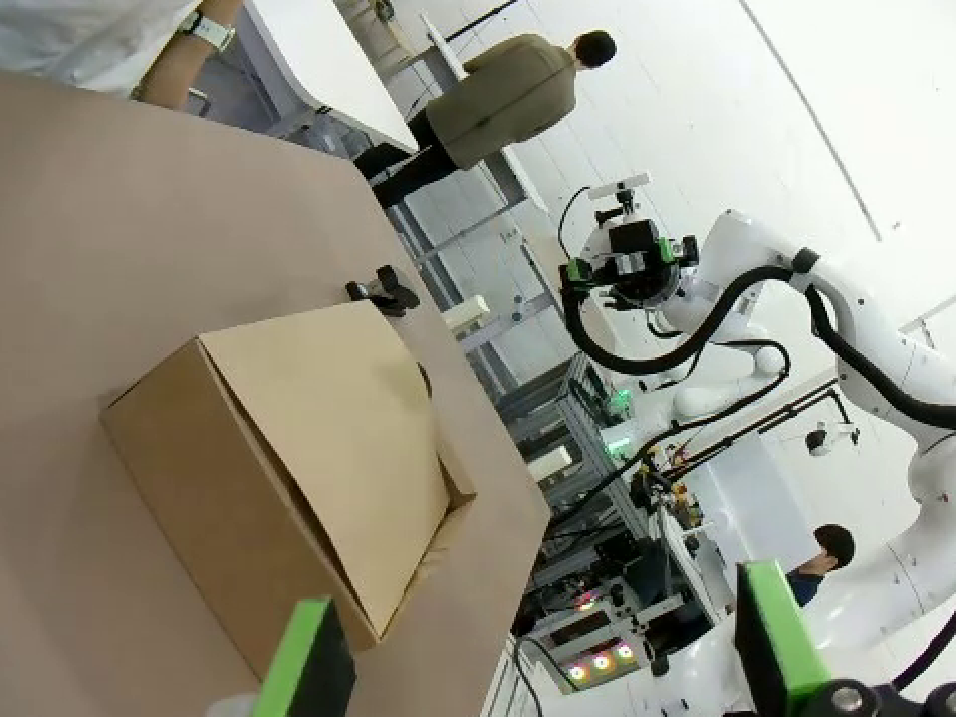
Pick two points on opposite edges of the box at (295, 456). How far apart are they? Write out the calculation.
Actual size ≈ 17.6 cm
Opposite edges: (224, 331), (389, 623)
Size in the image = √((389 − 224)² + (623 − 331)²) = 335 px
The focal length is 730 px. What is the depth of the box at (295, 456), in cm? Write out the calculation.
Depth = focal length × actual size ÷ size in the image = 730 × 17.6 ÷ 335 = 38.4 cm
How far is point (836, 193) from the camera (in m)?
3.81
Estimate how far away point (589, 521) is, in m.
2.68
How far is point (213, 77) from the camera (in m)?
2.40
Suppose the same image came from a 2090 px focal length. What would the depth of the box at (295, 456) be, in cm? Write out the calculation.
Depth = focal length × actual size ÷ size in the image = 2090 × 17.6 ÷ 335 = 109.8 cm
